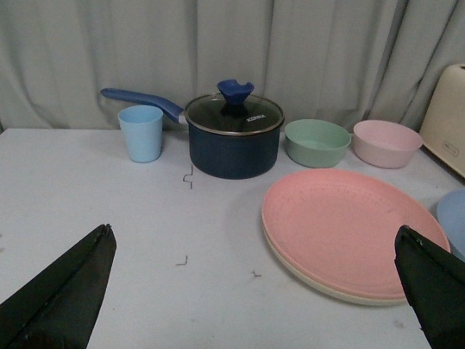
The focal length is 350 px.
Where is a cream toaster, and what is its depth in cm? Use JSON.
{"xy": [456, 126], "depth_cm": 58.7}
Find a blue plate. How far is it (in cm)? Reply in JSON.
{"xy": [464, 210], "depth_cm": 51.4}
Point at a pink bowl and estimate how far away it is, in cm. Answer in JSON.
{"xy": [380, 149], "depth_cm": 59.6}
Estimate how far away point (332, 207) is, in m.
0.498
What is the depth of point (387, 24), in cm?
58.1
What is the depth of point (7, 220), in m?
0.477
